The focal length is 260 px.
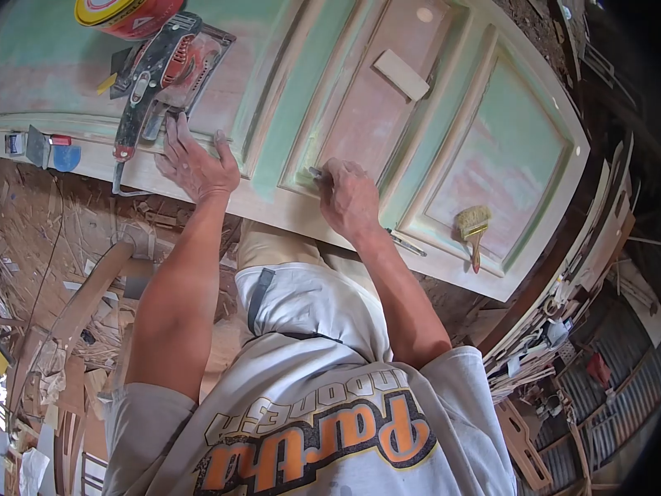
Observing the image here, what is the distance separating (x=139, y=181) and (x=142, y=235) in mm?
1108

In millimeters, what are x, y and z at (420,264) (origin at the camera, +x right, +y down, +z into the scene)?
(237, 41, 639)

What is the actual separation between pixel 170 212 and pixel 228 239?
395mm

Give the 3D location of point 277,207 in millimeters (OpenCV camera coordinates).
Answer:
(-105, -83, 500)

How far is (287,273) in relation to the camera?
0.536 m

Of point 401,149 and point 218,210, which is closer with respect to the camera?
point 218,210

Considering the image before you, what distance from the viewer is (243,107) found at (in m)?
0.390

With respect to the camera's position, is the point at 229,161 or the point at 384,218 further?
the point at 384,218

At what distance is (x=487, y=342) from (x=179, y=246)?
1.449 meters

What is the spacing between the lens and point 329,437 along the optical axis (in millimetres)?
182

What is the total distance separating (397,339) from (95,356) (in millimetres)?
3305

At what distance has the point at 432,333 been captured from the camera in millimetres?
348

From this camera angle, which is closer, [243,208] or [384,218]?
[243,208]

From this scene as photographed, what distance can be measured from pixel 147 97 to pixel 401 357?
541mm

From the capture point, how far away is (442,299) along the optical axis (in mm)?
1869

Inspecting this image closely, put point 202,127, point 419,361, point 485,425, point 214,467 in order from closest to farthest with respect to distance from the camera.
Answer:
point 214,467, point 485,425, point 419,361, point 202,127

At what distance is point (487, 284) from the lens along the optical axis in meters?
0.740

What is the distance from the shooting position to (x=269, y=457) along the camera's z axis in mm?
156

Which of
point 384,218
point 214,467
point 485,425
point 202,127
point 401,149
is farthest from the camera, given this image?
point 384,218

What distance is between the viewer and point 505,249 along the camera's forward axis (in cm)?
68.1

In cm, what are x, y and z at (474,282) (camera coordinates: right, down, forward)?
(46.8, 10.5, 72.0)

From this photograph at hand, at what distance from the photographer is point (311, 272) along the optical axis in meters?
0.537

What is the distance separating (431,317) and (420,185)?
0.294 metres
